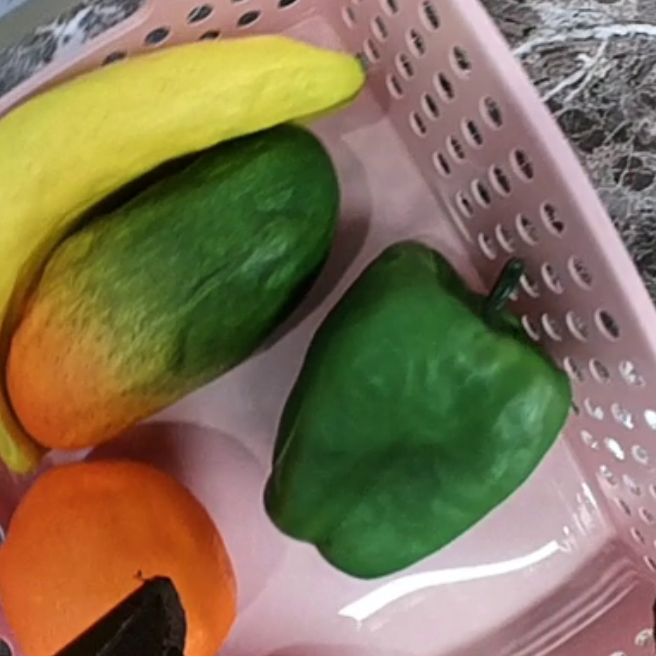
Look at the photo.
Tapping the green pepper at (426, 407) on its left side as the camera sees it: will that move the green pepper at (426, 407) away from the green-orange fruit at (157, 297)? yes
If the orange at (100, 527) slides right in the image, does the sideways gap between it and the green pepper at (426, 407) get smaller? yes
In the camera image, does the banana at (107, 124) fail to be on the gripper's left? no
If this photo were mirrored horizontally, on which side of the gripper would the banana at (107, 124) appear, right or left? right
